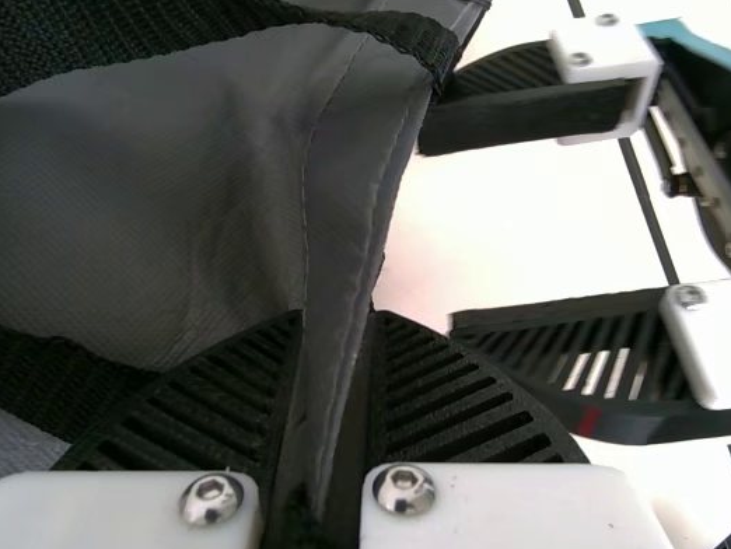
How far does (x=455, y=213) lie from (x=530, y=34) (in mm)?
197

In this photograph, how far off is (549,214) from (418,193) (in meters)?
0.123

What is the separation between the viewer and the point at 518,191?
423mm

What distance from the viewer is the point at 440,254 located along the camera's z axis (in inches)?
14.90

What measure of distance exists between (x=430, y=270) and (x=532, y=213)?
0.111 meters

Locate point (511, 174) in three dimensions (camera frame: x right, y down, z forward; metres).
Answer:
(0.114, -0.078, 0.423)

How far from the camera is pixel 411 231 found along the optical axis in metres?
0.372

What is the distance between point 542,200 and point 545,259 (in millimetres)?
49

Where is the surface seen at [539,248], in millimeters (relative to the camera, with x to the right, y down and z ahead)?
(136, -20, 421)

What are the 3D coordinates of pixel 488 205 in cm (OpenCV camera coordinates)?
(9.2, -5.2, 40.6)

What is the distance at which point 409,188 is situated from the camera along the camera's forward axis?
37.9 cm

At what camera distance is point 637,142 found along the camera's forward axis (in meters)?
0.507

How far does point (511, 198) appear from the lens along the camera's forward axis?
0.418 meters

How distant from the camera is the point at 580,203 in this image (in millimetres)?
453

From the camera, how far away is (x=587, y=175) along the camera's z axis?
464mm

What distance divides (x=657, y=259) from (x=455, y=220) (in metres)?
0.224

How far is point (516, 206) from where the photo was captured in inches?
16.47
